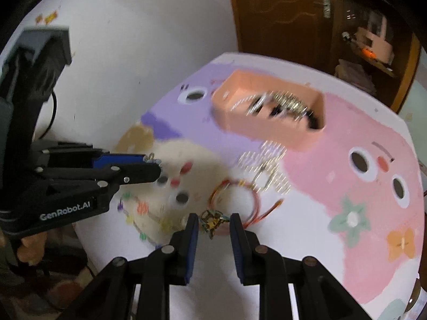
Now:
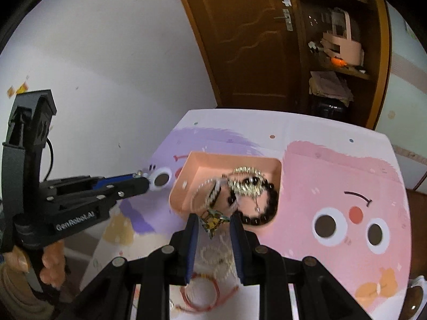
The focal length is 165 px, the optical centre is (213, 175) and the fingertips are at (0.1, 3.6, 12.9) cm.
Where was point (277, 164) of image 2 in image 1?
[318, 97]
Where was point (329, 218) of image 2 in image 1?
[362, 156]
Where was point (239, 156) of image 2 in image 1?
[284, 80]
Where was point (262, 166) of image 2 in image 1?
[304, 95]
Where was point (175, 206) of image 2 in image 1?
[216, 108]
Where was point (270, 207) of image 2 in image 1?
[312, 126]
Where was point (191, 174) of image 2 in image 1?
[233, 88]
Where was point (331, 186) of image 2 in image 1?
[362, 133]
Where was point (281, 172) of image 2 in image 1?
[323, 102]
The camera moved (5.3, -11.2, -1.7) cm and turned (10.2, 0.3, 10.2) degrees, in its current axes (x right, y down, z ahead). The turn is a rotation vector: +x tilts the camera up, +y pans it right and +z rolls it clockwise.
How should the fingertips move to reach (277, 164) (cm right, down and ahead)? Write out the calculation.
Match in image 1: (318, 97)
Lens distortion: too large to triangulate
Depth by eye ≈ 26.5 cm
Right of the camera ≈ 10.9 cm
Down from the camera ≈ -1.8 cm
Offset = (right, down, depth) - fingertips = (10.9, -1.8, 26.5) - (0.1, 3.6, 12.9) = (10.8, -5.4, 13.6) cm
Would the fingertips close on that exact spot? no
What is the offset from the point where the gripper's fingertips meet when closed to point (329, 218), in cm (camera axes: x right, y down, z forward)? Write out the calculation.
Match in image 1: (362, 156)
Lens distortion: too large to triangulate
Depth by eye ≈ 21.4 cm
Right of the camera ≈ 19.1 cm
Down from the camera ≈ 7.1 cm
Offset = (right, down, depth) - fingertips = (19.1, 7.1, 21.4) - (0.1, 3.6, 12.9) = (19.0, 3.5, 8.5) cm
Would the fingertips close on that exact spot? no
